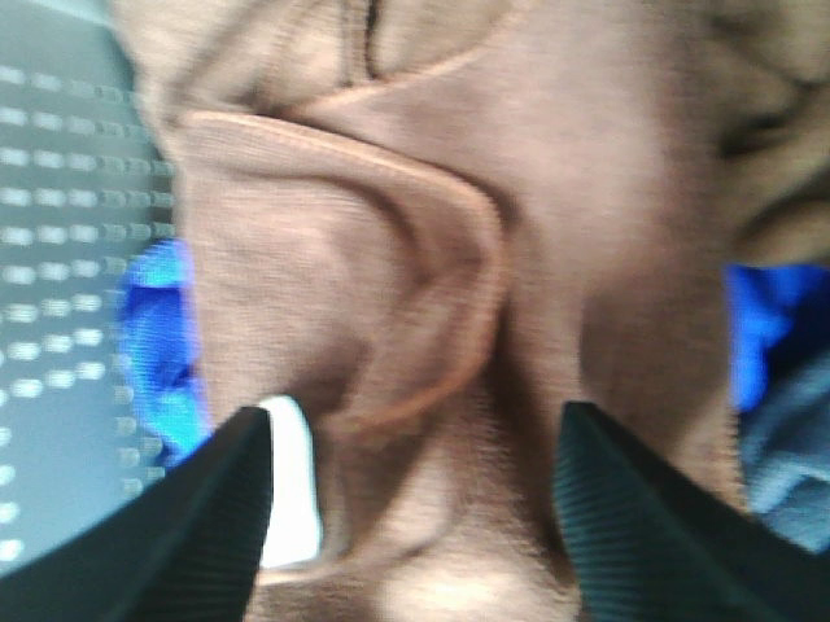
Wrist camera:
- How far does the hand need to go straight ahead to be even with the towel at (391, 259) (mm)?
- 45 millimeters forward.
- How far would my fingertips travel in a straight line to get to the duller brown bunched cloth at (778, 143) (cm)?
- It measures 9 centimeters.
